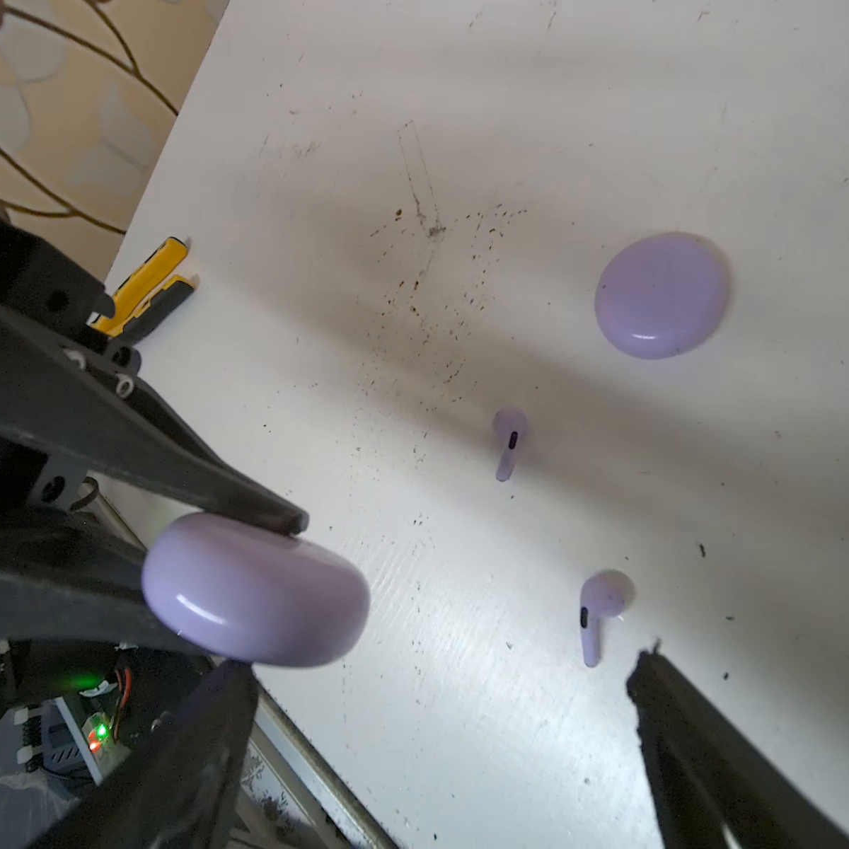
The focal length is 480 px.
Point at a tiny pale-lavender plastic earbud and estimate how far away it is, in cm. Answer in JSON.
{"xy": [508, 422], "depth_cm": 22.3}
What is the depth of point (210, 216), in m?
0.392
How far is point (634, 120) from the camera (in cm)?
23.5
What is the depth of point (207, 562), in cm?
9.4
